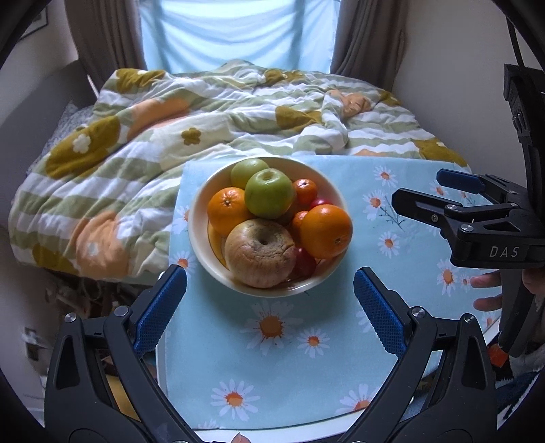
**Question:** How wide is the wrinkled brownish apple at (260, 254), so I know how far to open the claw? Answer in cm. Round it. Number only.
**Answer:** 7

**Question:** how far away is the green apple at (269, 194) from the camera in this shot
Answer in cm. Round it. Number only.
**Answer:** 21

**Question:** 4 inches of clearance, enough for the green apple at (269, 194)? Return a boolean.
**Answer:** True

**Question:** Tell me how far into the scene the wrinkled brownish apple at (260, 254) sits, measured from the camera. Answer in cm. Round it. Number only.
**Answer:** 18

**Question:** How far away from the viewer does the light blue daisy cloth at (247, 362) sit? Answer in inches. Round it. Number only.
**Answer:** 7

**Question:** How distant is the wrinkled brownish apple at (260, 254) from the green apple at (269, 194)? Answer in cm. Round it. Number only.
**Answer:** 6

